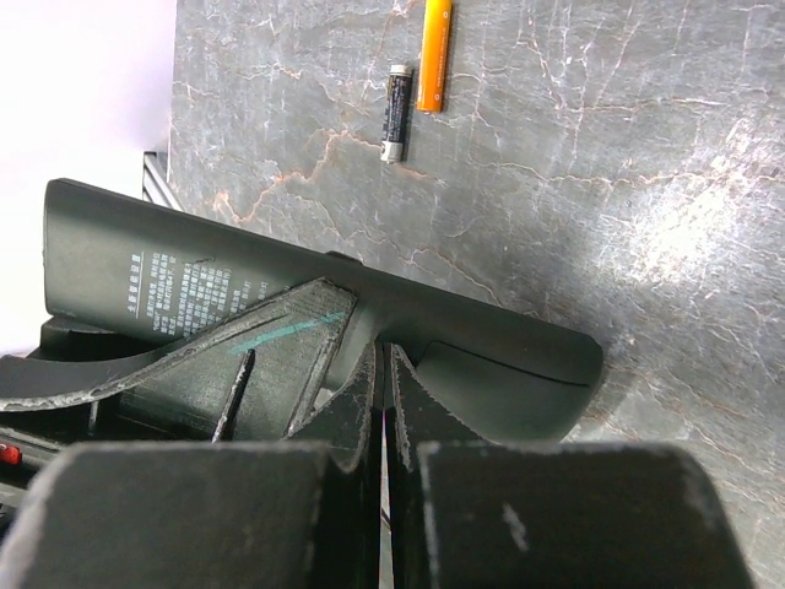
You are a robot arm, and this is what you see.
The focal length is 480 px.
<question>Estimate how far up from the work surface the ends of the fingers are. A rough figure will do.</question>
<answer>The drop is 7 cm.</answer>
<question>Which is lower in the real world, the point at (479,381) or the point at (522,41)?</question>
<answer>It's the point at (522,41).</answer>
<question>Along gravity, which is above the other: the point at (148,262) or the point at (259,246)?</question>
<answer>The point at (148,262) is higher.</answer>
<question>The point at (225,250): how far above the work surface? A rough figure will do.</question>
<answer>It's 10 cm up.</answer>
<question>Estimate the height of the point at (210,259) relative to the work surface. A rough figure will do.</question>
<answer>Its height is 11 cm.</answer>
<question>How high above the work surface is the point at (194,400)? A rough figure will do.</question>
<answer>It's 11 cm up.</answer>
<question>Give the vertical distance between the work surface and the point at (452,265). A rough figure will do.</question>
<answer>Its height is 0 cm.</answer>
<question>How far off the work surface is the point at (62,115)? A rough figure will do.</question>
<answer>It's 8 cm up.</answer>
